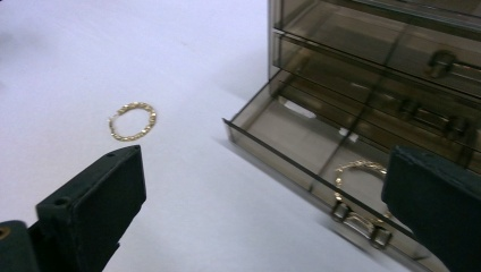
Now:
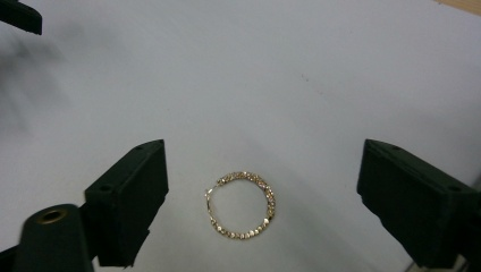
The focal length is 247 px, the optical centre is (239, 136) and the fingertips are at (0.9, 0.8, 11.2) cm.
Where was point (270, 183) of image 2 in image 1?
[154, 107]
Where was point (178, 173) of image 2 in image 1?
[91, 113]
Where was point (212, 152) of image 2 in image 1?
[115, 97]
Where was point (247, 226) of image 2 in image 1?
[136, 132]
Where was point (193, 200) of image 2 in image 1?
[100, 126]
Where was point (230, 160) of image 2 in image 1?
[128, 99]
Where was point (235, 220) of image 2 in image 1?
[128, 131]
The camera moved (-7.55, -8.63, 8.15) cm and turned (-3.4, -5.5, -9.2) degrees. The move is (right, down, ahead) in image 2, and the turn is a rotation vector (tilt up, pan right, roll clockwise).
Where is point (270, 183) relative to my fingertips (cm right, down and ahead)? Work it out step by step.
Match in image 1: (154, 107)
Lens distortion: small
With the camera's turn undone = (154, 107) rotated by (3.4, 5.5, 9.2) degrees = (186, 82)
Parallax in y = 82 - 183 = -101 px
Pixels from centre = 82 - 136 = -54 px
Depth = (focal length · move down - pixels from centre · move ahead) / parallax = (247 · (-8.63) - (-54) · 8.15) / (-101) = (-2131.61 - (-440.1)) / (-101) = -1691.51 / (-101) = 16.7 cm
Right of the camera = (x - centre x) · depth / focal length = (270 - 239) · 16.7 / 247 = 2.1 cm
Down from the camera = (y - centre y) · depth / focal length = (183 - 136) · 16.7 / 247 = 3.2 cm
Offset = (right, down, depth) - fingertips = (2.1, 3.2, 16.7) - (0.9, 0.8, 11.2) = (1.2, 2.4, 5.5) cm
Would closing now pinch that exact spot? no
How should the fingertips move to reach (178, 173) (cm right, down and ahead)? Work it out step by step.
Match in image 1: (91, 113)
Lens distortion: small
With the camera's turn undone = (91, 113) rotated by (3.4, 5.5, 9.2) degrees = (127, 79)
Parallax in y = 79 - 173 = -94 px
Pixels from centre = 79 - 136 = -57 px
Depth = (focal length · move down - pixels from centre · move ahead) / parallax = (247 · (-8.63) - (-57) · 8.15) / (-94) = (-2131.61 - (-464.55)) / (-94) = -1667.06 / (-94) = 17.7 cm
Right of the camera = (x - centre x) · depth / focal length = (178 - 239) · 17.7 / 247 = -4.4 cm
Down from the camera = (y - centre y) · depth / focal length = (173 - 136) · 17.7 / 247 = 2.7 cm
Offset = (right, down, depth) - fingertips = (-4.4, 2.7, 17.7) - (0.9, 0.8, 11.2) = (-5.3, 1.9, 6.5) cm
Would closing now pinch that exact spot? no
